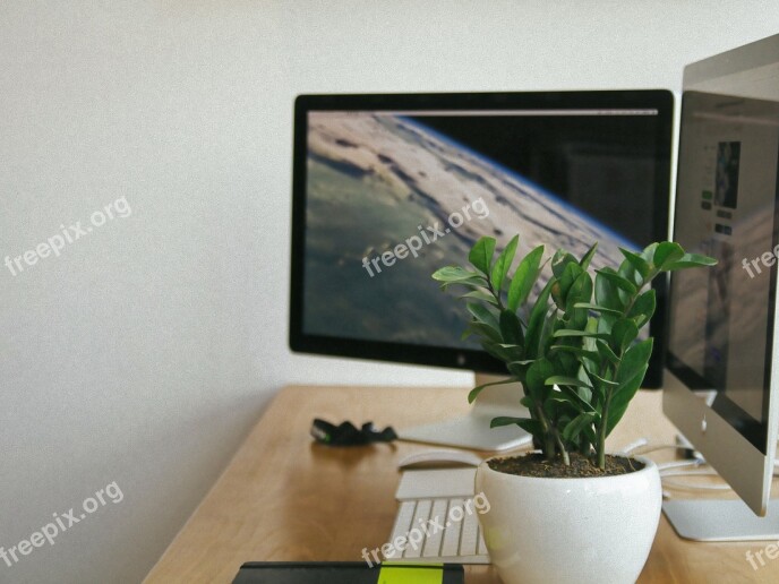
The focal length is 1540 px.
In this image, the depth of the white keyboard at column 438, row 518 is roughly 1.72 meters.
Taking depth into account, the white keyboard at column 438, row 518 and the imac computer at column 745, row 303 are 0.42 meters apart.
